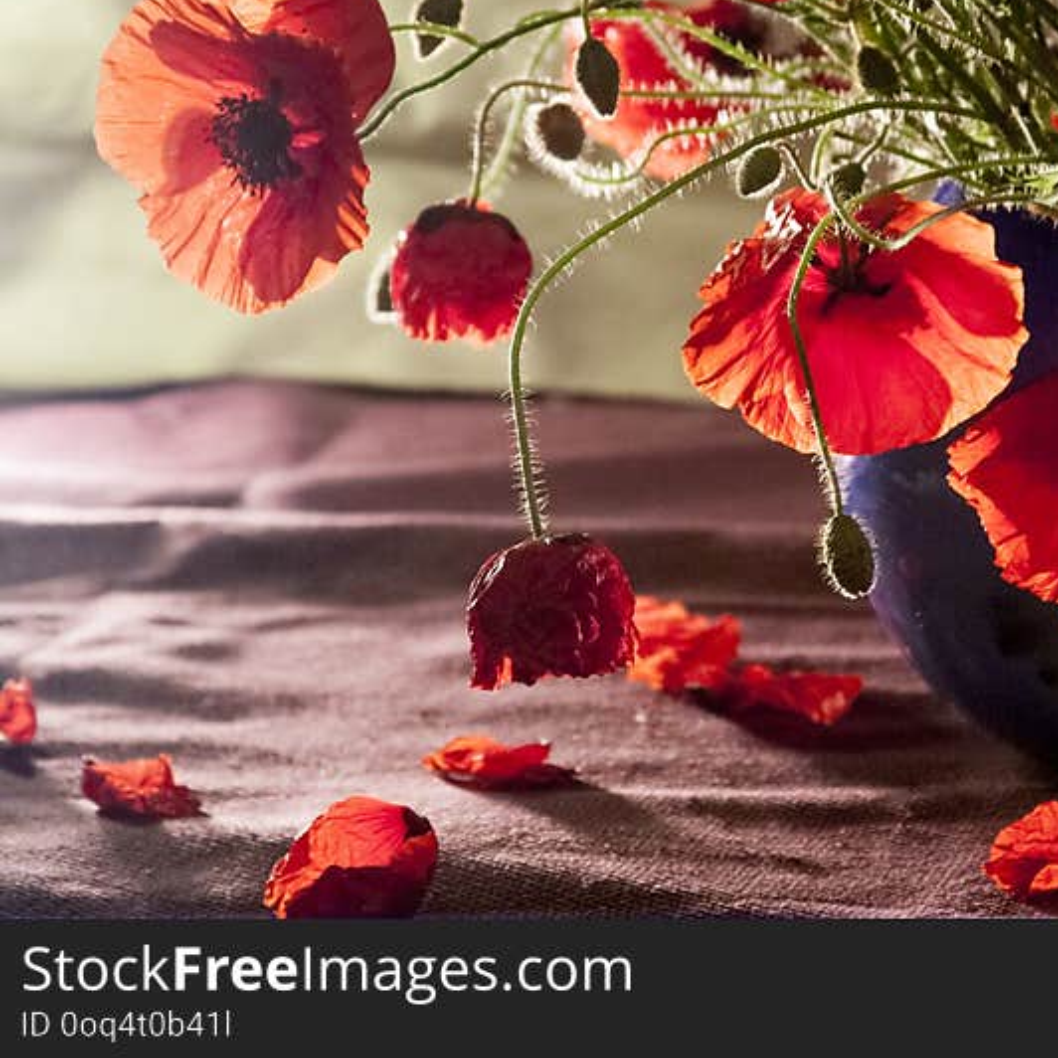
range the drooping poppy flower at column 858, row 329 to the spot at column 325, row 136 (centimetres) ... 12
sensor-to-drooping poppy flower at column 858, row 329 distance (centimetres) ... 64
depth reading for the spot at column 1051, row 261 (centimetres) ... 71
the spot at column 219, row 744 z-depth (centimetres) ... 87
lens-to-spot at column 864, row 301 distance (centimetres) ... 65
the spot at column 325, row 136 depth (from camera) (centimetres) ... 62
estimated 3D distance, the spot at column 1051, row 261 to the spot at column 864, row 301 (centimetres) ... 8
